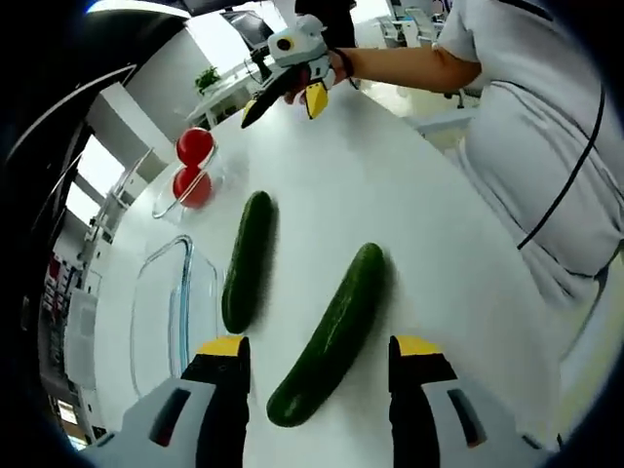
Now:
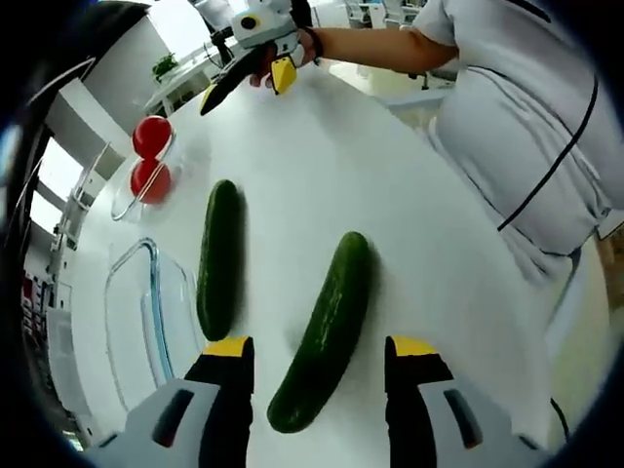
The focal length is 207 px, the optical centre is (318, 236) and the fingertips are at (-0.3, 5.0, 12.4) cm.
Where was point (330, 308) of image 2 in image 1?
[339, 310]
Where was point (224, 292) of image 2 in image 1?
[248, 292]
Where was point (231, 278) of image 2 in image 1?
[256, 279]
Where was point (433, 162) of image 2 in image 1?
[455, 179]
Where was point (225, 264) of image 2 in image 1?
[253, 267]
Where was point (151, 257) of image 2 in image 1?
[186, 253]
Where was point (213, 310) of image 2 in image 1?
[235, 307]
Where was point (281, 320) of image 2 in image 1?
[298, 318]
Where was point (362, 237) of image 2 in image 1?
[378, 248]
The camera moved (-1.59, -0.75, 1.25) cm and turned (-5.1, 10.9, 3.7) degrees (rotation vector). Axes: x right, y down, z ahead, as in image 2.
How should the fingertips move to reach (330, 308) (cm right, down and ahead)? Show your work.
Match in image 1: (339, 310)
Lens distortion: small
Without the rotation = (339, 310) rotated by (5.1, -10.9, -3.7) degrees = (303, 289)
Disparity in x = 303 - 330 = -27 px
Pixels from centre = 303 - 318 = -15 px
Depth = (focal length * move right - pixels from centre * move ahead) / disparity = (207 * (-1.59) - (-15) * 1.25) / (-27) = (-329.13 - (-18.75)) / (-27) = -310.38 / (-27) = 11.5 cm
Right of the camera: about 0.7 cm
Down from the camera: about 4.2 cm
Offset = (right, down, depth) - fingertips = (0.7, 4.2, 11.5) - (-0.3, 5.0, 12.4) = (1.0, -0.8, -0.9) cm
Between the fingers? yes
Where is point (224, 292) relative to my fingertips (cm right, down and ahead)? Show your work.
Match in image 1: (248, 292)
Lens distortion: too large to triangulate
Depth by eye: about 15.3 cm
Right of the camera: about -7.7 cm
Down from the camera: about 4.6 cm
Offset = (right, down, depth) - fingertips = (-7.7, 4.6, 15.3) - (-0.3, 5.0, 12.4) = (-7.4, -0.4, 2.9) cm
Between the fingers? no
